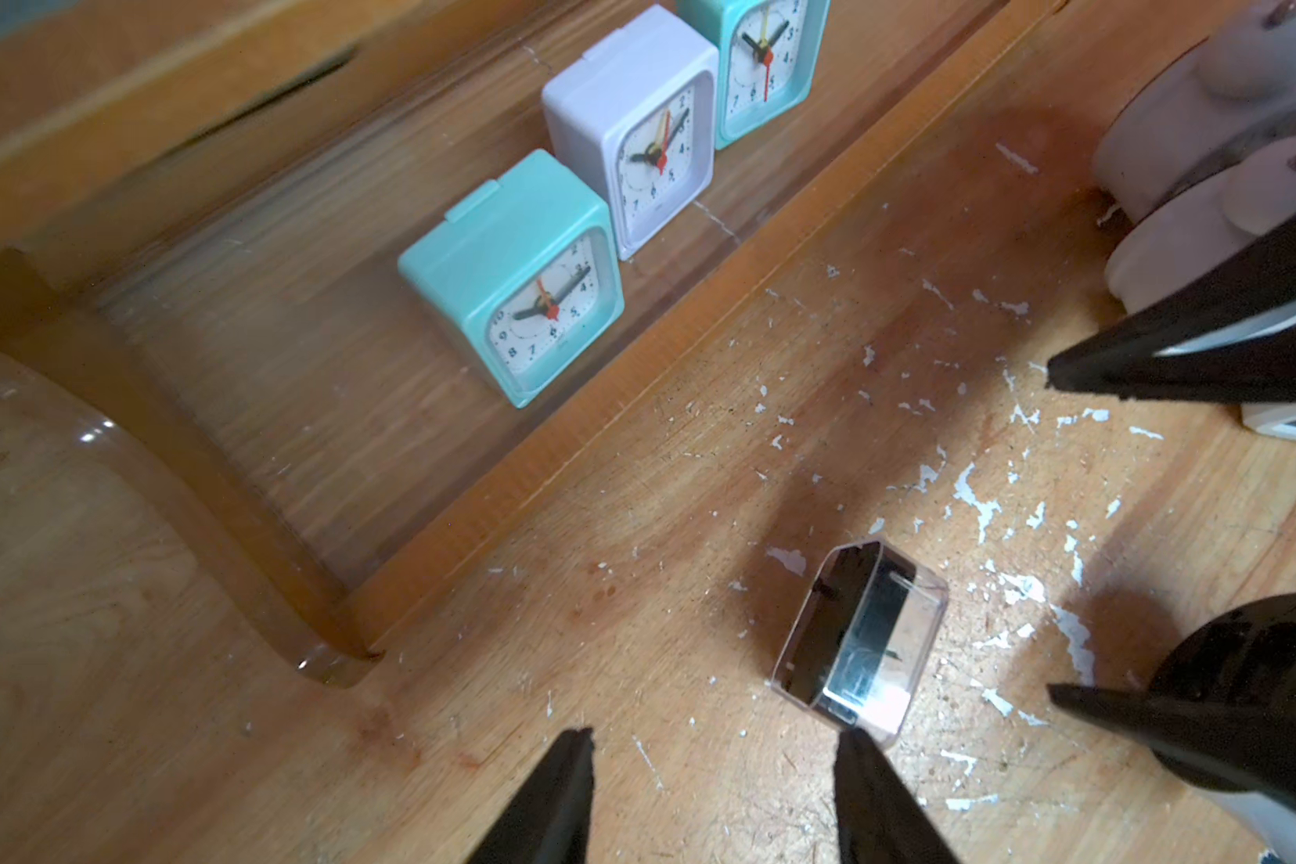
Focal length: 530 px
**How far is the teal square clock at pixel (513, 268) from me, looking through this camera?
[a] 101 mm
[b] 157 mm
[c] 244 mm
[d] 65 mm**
[b] 157 mm

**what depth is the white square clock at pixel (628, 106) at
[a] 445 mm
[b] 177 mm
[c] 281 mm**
[b] 177 mm

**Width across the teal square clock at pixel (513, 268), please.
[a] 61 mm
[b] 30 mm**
[a] 61 mm

